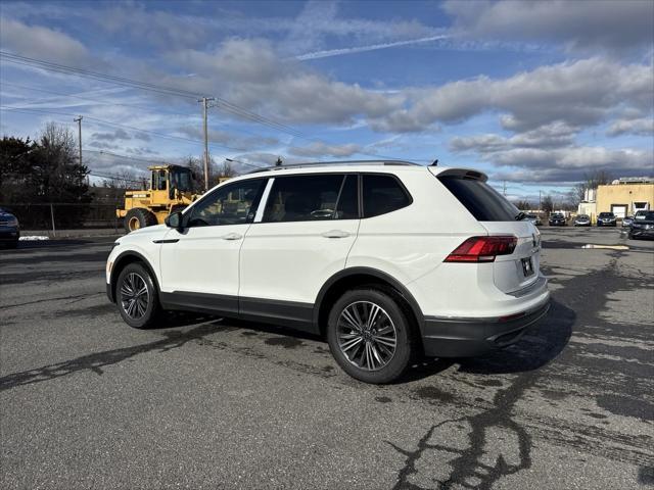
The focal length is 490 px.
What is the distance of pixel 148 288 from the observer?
5.89 metres

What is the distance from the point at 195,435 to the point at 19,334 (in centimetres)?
380

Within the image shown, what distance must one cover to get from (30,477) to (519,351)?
4428 mm

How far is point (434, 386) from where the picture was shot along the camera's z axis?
166 inches

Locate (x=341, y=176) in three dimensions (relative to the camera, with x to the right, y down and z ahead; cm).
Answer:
(14, -65, 458)

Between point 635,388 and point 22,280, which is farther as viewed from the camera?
point 22,280

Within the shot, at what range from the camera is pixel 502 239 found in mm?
3869

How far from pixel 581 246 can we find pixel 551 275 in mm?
11199

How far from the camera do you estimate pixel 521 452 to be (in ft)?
10.2

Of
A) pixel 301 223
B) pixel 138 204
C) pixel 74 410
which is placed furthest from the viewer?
pixel 138 204

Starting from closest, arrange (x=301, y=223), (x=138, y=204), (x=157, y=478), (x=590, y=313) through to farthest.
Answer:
1. (x=157, y=478)
2. (x=301, y=223)
3. (x=590, y=313)
4. (x=138, y=204)

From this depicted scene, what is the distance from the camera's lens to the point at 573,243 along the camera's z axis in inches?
923

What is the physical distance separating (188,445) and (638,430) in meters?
3.07

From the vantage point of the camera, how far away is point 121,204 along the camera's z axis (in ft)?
107

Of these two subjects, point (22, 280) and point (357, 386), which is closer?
point (357, 386)

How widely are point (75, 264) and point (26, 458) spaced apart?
36.2 feet

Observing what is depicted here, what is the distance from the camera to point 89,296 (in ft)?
27.4

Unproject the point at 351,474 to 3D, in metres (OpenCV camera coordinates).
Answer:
(0.14, 1.34, 2.86)

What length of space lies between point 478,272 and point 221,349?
2.89 metres

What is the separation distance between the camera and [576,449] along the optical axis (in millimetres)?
3139

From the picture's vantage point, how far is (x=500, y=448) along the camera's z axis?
3145 millimetres

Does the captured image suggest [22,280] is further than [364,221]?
Yes

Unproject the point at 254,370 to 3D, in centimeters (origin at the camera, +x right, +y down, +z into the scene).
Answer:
(-68, 118, 460)
